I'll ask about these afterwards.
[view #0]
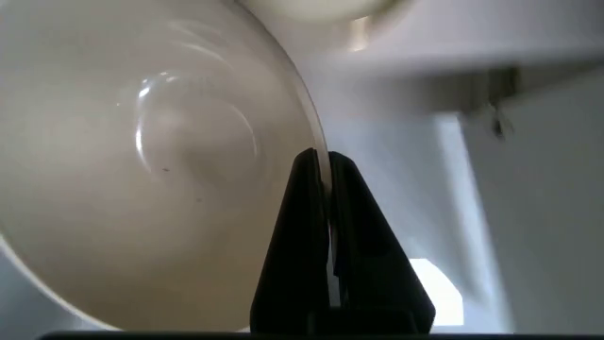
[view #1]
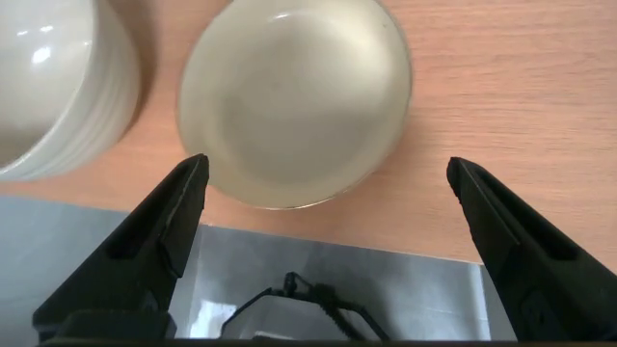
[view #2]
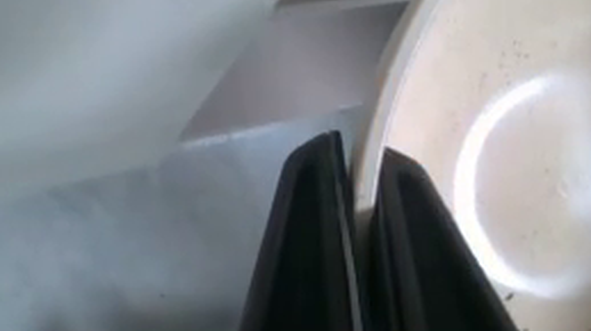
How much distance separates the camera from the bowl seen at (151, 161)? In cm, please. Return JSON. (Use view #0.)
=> {"value_cm": 18.2}
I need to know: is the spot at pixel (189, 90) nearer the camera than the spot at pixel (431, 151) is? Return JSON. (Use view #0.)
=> {"value": true}
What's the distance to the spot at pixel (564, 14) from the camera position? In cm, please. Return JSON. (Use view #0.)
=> {"value_cm": 19.5}
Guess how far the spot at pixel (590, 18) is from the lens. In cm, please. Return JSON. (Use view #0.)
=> {"value_cm": 19.3}
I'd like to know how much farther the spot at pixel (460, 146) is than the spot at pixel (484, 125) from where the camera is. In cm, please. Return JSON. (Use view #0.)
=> {"value_cm": 17.9}
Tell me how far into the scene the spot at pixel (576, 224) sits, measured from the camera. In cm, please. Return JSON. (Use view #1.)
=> {"value_cm": 17.6}
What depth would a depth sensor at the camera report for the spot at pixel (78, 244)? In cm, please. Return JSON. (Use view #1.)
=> {"value_cm": 65.7}
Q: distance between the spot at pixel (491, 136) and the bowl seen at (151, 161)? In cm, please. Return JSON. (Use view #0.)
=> {"value_cm": 40.7}
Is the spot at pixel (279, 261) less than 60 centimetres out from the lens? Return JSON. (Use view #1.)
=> {"value": false}
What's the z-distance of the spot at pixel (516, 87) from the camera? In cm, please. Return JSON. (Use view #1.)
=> {"value_cm": 18.8}
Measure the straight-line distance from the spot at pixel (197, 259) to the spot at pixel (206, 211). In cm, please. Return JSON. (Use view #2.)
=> {"value_cm": 5.6}
